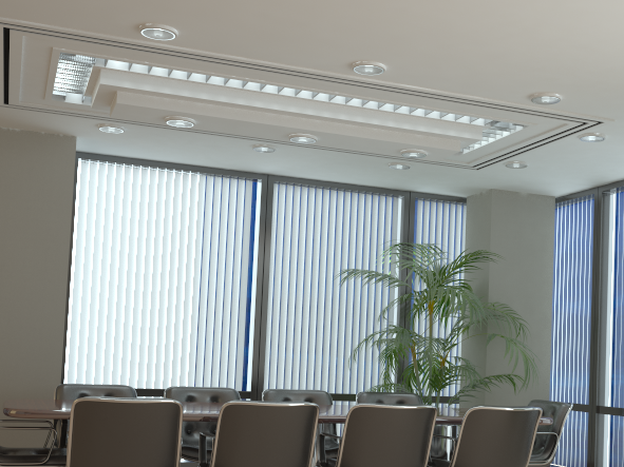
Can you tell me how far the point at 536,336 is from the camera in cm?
988

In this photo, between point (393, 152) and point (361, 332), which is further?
point (361, 332)

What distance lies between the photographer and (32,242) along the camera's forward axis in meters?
8.45

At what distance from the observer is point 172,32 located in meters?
5.69

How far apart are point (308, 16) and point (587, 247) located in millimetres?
5541

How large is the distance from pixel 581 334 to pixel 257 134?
4.47m

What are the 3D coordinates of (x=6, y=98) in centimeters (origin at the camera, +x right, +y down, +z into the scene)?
(-232, -102, 749)

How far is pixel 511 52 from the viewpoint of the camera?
18.6 feet

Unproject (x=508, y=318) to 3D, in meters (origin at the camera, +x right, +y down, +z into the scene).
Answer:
(2.07, 0.90, 9.66)

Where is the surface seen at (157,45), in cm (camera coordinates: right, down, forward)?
(-94, -115, 597)

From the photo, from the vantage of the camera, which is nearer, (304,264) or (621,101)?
(621,101)

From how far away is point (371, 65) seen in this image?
19.8ft

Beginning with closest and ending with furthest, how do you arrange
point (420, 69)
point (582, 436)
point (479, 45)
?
point (479, 45), point (420, 69), point (582, 436)

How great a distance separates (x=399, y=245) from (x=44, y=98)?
14.2ft

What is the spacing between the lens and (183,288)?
958 centimetres

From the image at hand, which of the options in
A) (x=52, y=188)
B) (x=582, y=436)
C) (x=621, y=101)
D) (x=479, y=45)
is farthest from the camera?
(x=582, y=436)

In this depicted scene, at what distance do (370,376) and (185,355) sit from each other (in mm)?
2013

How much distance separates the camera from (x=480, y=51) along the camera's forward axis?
5.68 metres

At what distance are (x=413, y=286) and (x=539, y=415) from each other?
3.91m

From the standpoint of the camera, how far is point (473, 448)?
6372 millimetres

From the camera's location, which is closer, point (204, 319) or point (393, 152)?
point (393, 152)

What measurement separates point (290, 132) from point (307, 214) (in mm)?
2862

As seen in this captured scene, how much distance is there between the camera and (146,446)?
18.6 ft
